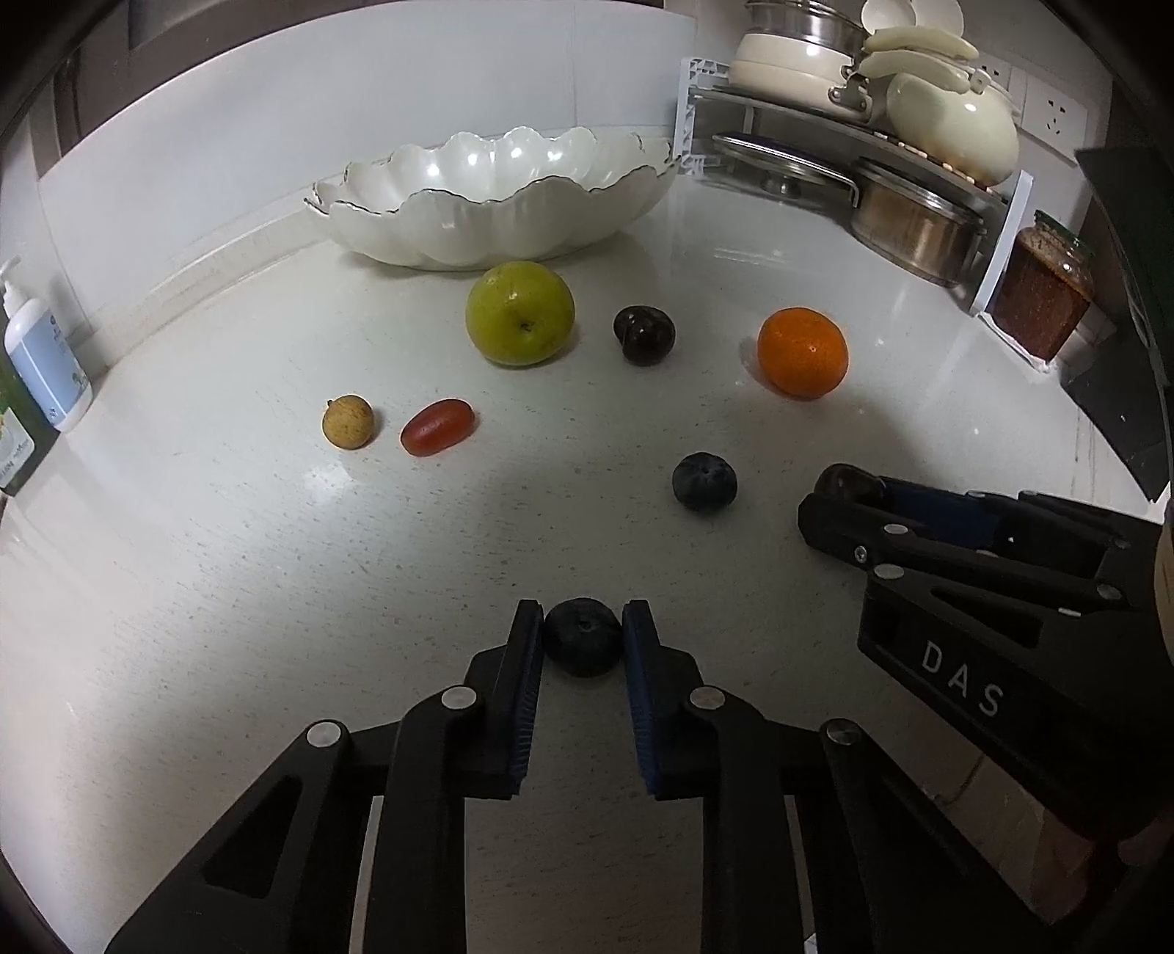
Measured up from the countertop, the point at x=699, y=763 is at 5cm.
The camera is 13cm above the countertop.
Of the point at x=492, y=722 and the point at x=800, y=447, the point at x=492, y=722 is higher.
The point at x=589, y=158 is 4cm above the countertop.
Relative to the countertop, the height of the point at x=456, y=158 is 5cm.
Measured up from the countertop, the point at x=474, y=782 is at 5cm.
